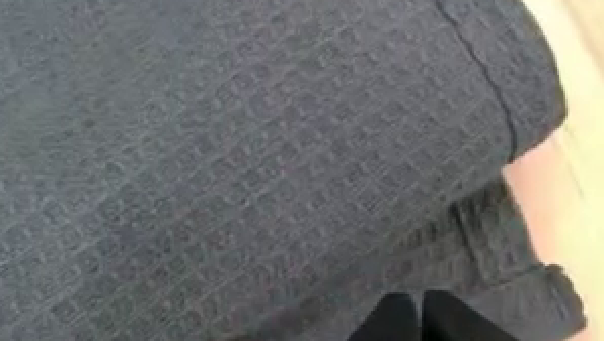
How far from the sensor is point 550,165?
139 millimetres

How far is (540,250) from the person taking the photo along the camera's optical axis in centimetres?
13.2

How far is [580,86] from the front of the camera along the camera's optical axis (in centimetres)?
14.5

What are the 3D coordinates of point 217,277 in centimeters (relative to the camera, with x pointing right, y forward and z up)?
(-1.4, 10.8, -1.8)

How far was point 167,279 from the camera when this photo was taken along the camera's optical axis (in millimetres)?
108

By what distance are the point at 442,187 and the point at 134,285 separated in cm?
5.3

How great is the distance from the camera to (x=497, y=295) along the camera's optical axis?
0.122m

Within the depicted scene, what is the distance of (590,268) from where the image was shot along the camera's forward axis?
0.428ft

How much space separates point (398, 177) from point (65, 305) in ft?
0.189

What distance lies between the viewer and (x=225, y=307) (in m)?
0.108

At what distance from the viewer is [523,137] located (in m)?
0.109

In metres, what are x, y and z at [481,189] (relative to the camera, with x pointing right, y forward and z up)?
(0.035, 0.126, -0.004)

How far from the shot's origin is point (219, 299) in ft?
0.353

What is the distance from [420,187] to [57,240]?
6.0 centimetres

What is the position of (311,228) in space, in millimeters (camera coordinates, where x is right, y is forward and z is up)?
(2, 108, -10)
